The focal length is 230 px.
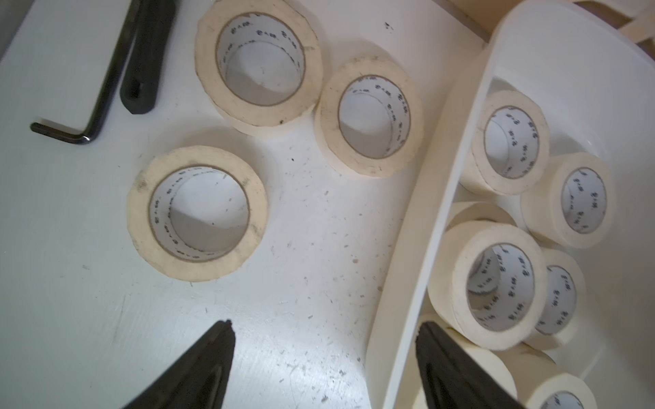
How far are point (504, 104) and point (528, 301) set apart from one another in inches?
8.01

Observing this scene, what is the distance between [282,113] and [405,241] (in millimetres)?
171

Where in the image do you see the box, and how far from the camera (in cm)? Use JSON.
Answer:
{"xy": [440, 184], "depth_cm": 20.0}

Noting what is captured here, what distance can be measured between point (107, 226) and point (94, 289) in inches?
2.18

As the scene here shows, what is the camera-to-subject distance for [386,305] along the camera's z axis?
23.5cm

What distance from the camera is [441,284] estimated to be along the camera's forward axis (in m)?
0.220

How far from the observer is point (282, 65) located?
24.9cm

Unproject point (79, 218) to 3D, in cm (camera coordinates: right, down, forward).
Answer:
(-22.7, 1.3, 21.0)

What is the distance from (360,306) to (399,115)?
211mm

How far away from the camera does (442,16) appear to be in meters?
0.292

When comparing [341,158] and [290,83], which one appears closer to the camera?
[341,158]

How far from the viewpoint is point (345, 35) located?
0.264 metres

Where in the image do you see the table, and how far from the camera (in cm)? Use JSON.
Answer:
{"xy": [70, 283], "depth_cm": 20.8}

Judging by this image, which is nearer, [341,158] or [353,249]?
[341,158]

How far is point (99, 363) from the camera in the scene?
213mm

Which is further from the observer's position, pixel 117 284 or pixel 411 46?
pixel 411 46

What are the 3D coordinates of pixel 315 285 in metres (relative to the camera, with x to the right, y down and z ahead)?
(-0.012, 0.086, 0.256)

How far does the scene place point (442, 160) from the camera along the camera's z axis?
21.5 cm

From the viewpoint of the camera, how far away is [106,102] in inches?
8.31
